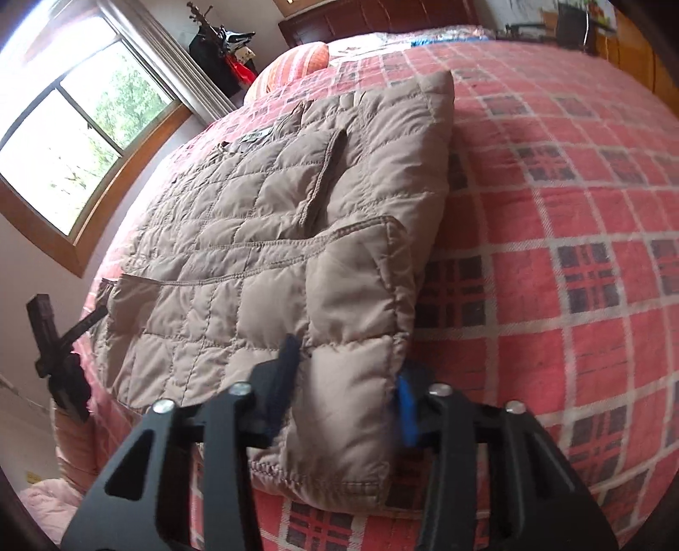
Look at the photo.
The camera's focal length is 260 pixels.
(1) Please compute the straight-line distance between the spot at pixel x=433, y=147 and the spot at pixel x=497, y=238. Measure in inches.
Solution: around 2.5 inches
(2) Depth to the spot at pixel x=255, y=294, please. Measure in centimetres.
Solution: around 13.9 centimetres
